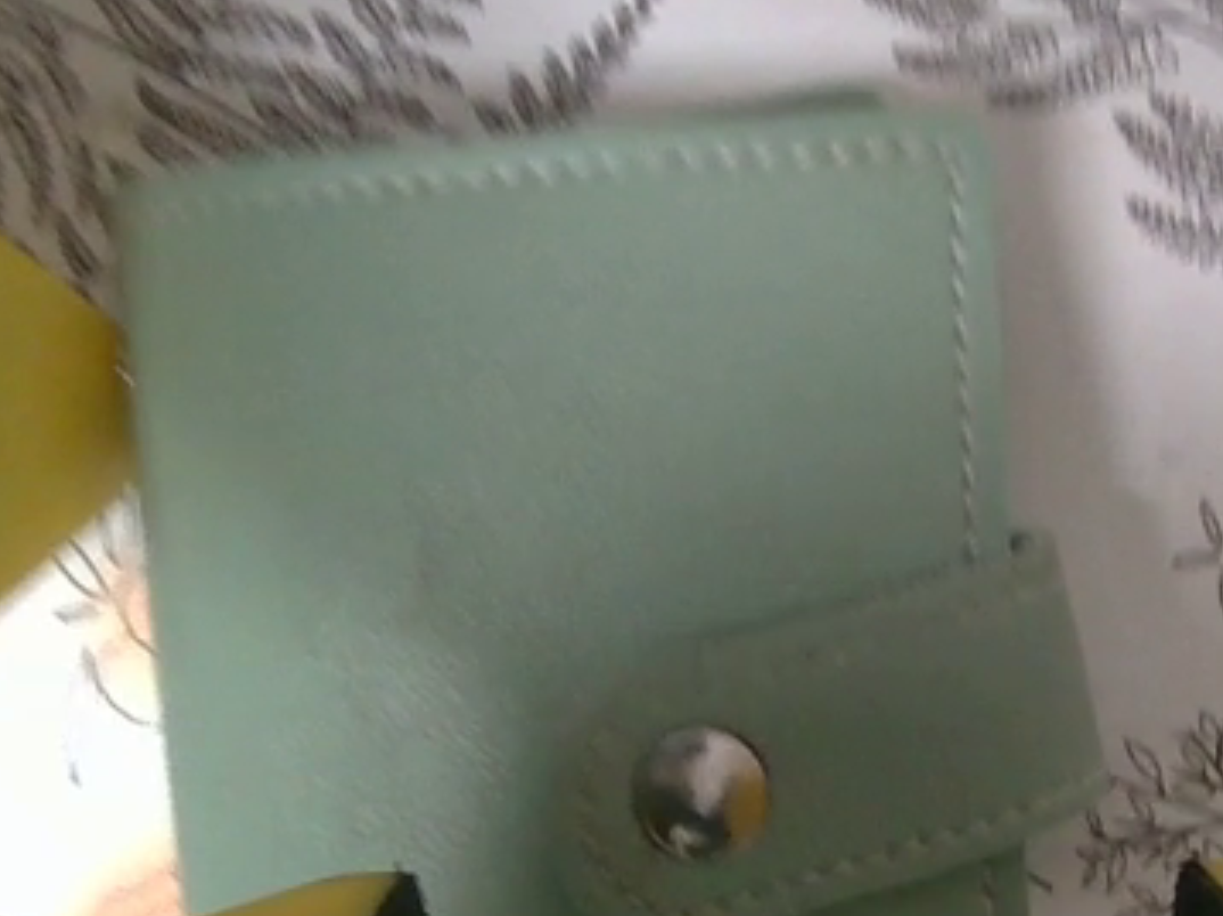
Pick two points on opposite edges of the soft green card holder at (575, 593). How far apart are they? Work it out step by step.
Physical size ≈ 7.8 cm
Opposite edges: (169, 741), (1077, 657)
Size in pixels = √((1077 - 169)² + (741 - 657)²) = 912 px
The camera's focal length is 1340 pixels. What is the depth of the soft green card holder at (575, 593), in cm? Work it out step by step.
Distance = focal length · physical size / size in pixels = 1340 · 7.8 / 912 = 11.5 cm
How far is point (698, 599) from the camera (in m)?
0.108
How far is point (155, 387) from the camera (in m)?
0.113
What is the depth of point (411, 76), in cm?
13.0
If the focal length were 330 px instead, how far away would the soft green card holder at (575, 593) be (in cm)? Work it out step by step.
Distance = focal length · physical size / size in pixels = 330 · 7.8 / 912 = 2.8 cm
